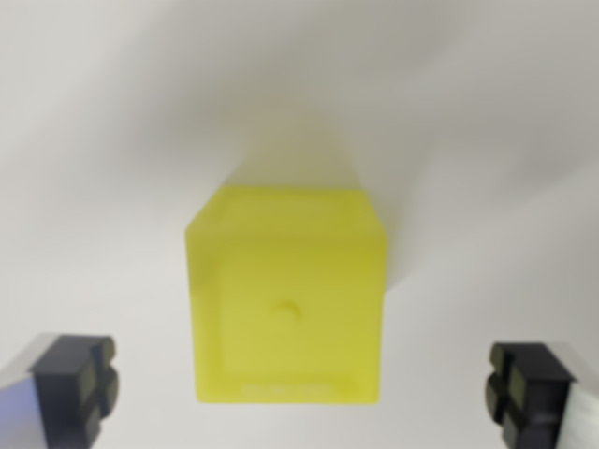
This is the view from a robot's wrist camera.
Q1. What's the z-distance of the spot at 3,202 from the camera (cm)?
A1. 18.0 centimeters

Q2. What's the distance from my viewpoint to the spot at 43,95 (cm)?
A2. 16.8 centimeters

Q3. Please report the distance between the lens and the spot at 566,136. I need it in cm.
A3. 17.0 centimeters

